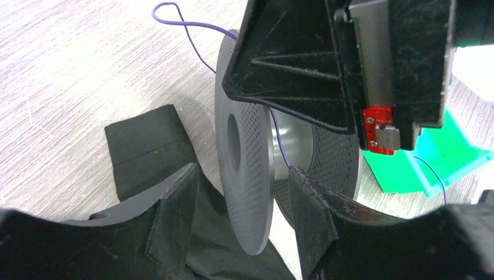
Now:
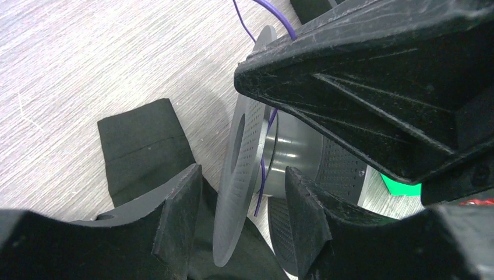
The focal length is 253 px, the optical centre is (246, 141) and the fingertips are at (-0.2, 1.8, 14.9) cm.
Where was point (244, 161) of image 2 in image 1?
[255, 160]
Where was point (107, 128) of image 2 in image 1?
[114, 133]
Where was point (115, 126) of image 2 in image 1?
[121, 131]
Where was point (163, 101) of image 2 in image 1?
[167, 107]
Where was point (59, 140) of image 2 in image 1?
[68, 145]
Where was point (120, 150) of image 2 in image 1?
[127, 154]
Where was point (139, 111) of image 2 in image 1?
[145, 116]
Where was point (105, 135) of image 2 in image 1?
[112, 140]
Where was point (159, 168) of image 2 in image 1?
[166, 171]
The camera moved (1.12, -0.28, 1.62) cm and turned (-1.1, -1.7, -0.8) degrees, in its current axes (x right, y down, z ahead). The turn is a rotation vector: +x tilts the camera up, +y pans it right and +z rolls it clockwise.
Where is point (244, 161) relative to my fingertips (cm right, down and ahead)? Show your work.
Same point in image 1: (255, 160)
Lens distortion: small
Without the rotation = (255, 160) rotated by (1.1, 1.7, 0.8) degrees = (262, 155)
Shift in x = 262 − 244 = 18 px
Pixels from centre = 262 − 246 = 16 px
Depth = (focal length × move right − pixels from centre × move ahead) / shift = (253 × 1.12 − 16 × 1.62) / 18 = (283.36 − 25.92) / 18 = 257.44 / 18 = 14.3 cm
Right of the camera = (x − centre x) × depth / focal length = (244 − 246) × 14.3 / 253 = -0.1 cm
Down from the camera = (y − centre y) × depth / focal length = (161 − 141) × 14.3 / 253 = 1.1 cm
From the fingertips = (right, down, depth) − fingertips = (-0.1, 1.1, 14.3) − (-0.2, 1.8, 14.9) = (0.1, -0.7, -0.6) cm
Between the fingers? yes
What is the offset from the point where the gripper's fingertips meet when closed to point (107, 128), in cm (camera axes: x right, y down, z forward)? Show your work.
Same point in image 1: (114, 133)
Lens distortion: small
Without the rotation = (114, 133) rotated by (1.1, 1.7, 0.8) degrees = (123, 127)
Shift in x = 123 − 107 = 16 px
Pixels from centre = 123 − 246 = -123 px
Depth = (focal length × move right − pixels from centre × move ahead) / shift = (253 × 1.12 − (-123) × 1.62) / 16 = (283.36 − (-199.26)) / 16 = 482.62 / 16 = 30.2 cm
Right of the camera ≈ -16.9 cm
Down from the camera ≈ -1.6 cm
From the fingertips = (right, down, depth) − fingertips = (-16.9, -1.6, 30.2) − (-0.2, 1.8, 14.9) = (-16.7, -3.4, 15.3) cm
Between the fingers? no
